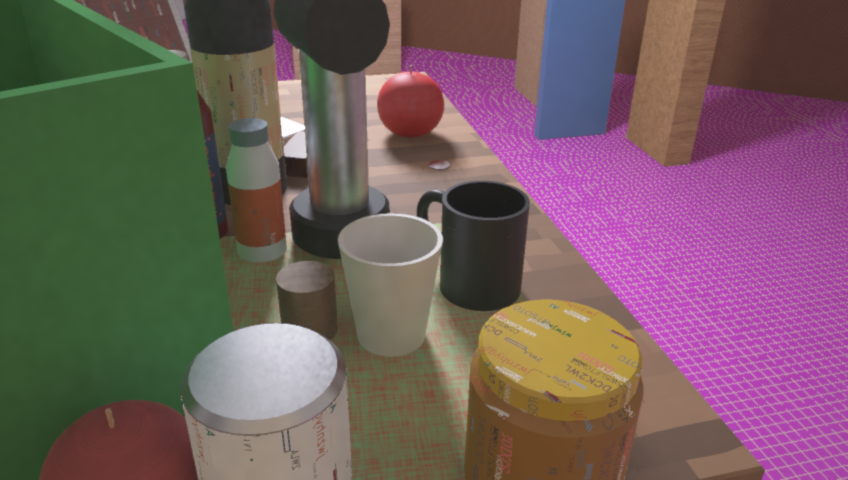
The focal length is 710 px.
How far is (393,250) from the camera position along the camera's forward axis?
1.703ft

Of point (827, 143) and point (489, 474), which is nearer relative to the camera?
point (489, 474)

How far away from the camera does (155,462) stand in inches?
13.12

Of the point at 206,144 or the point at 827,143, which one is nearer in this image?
the point at 206,144

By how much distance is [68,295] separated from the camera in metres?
0.359

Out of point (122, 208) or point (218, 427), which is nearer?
point (218, 427)

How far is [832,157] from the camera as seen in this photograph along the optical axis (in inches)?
99.63

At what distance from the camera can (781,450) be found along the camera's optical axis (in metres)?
1.328

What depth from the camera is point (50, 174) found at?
330mm

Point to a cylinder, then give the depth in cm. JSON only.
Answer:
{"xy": [308, 297], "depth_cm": 48.7}

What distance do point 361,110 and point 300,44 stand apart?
7.4 cm

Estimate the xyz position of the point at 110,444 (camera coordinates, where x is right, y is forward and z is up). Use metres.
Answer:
(-0.147, 0.332, -0.096)

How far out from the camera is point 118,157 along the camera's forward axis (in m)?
0.348

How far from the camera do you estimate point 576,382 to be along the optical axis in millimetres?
335

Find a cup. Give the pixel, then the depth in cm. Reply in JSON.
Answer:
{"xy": [390, 288], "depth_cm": 46.2}

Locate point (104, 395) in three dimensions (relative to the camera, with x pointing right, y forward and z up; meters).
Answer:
(-0.178, 0.396, -0.087)

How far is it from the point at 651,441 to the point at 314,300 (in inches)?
9.33

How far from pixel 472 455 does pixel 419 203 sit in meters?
0.252

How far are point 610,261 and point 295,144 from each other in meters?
1.302
